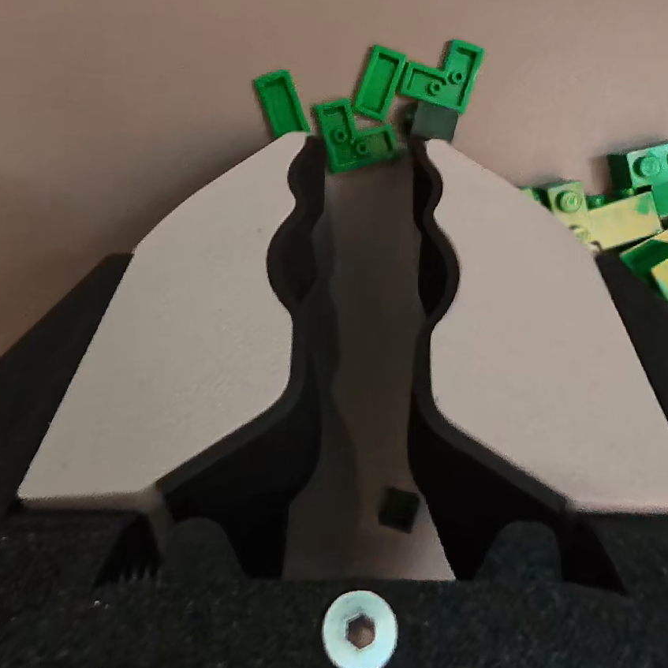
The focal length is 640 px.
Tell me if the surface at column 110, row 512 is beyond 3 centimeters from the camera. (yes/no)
Yes.

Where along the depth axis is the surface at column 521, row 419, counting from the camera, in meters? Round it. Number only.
0.07

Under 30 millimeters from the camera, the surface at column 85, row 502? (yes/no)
No.

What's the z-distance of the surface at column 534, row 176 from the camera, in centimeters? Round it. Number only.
14

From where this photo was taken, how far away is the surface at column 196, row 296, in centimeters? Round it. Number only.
9

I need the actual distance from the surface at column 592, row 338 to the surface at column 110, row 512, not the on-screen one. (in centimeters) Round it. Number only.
6

